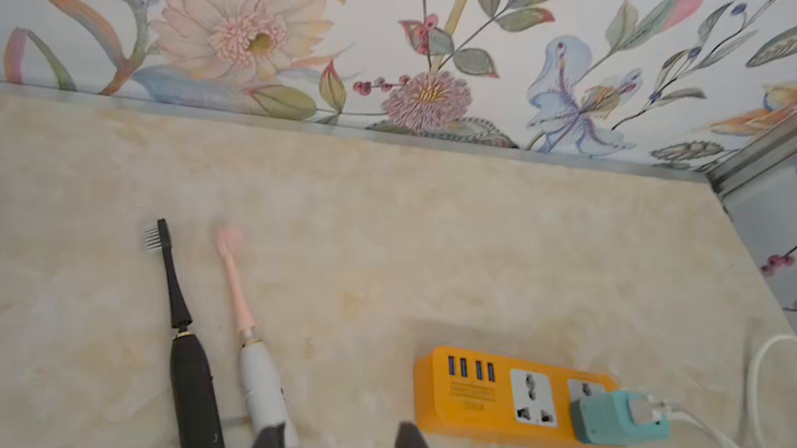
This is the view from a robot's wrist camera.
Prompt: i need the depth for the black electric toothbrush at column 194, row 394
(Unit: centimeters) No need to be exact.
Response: about 28 centimeters

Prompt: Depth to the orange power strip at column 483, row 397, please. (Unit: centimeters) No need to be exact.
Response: about 33 centimeters

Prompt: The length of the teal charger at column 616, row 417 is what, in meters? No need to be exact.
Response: about 0.06 meters

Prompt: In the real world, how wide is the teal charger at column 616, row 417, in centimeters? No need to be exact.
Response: about 4 centimeters

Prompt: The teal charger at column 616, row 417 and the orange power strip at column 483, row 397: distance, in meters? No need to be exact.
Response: about 0.08 meters

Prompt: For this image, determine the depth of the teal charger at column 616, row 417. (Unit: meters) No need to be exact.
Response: about 0.31 meters

